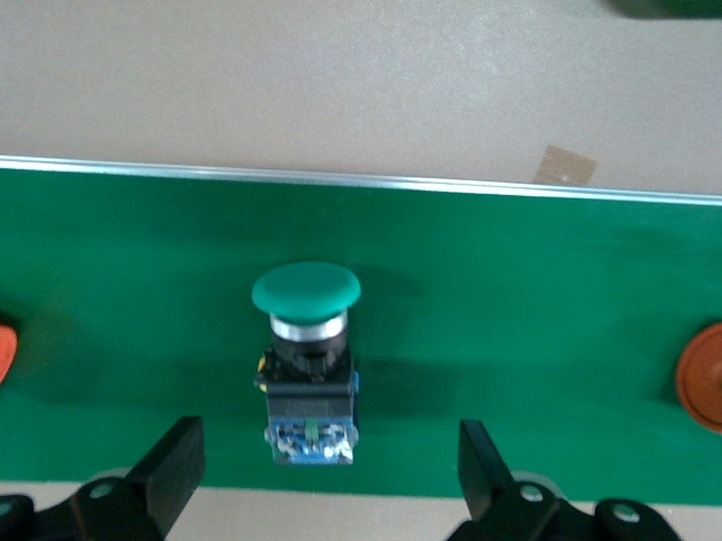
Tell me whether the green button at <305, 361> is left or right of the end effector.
Left, judging by the image.
